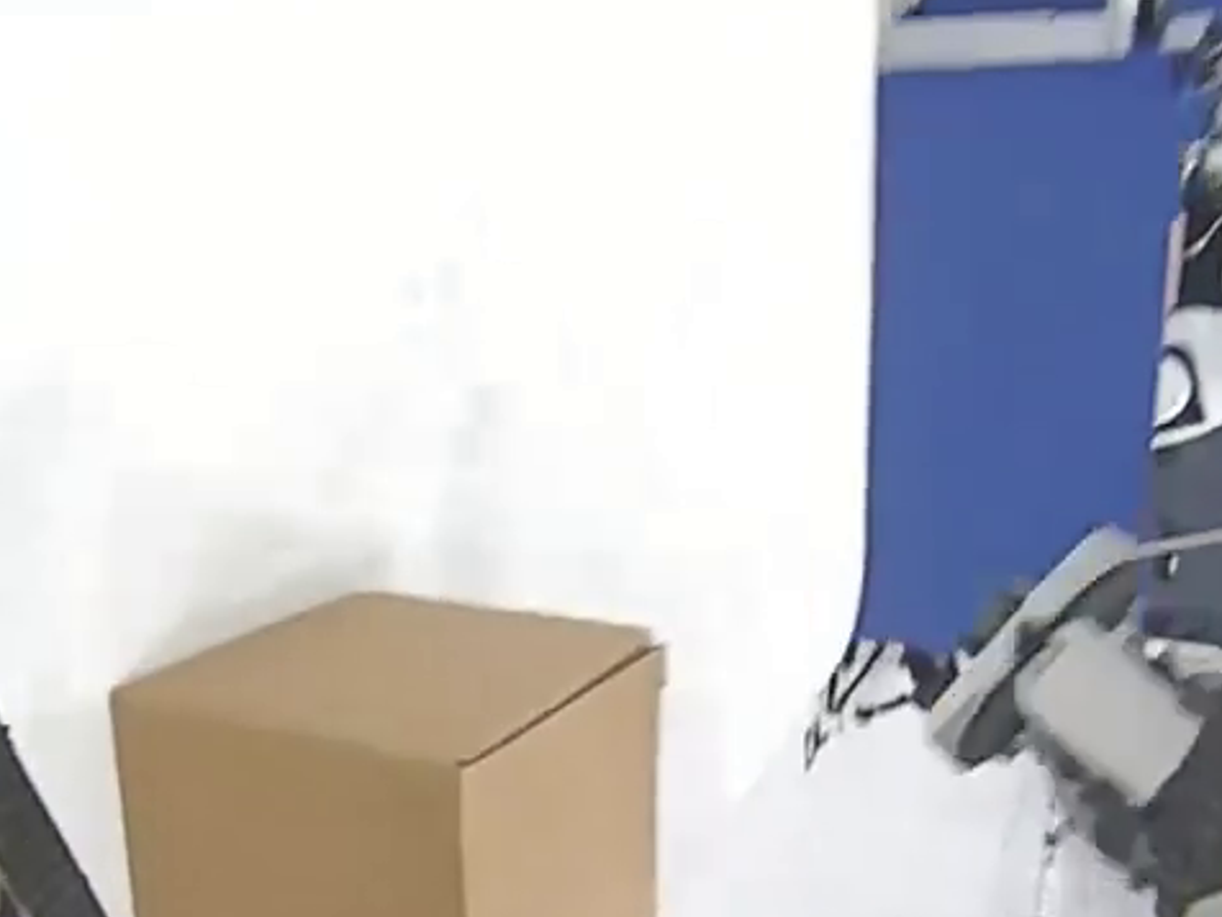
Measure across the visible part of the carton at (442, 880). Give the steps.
Physical size ≈ 11.1 cm
Opposite edges: (130, 872), (658, 887)
Size in pixels = √((658 − 130)² + (887 − 872)²) = 528 px
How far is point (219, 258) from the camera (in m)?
0.248
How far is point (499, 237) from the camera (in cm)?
34.1
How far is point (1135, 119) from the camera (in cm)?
106.5
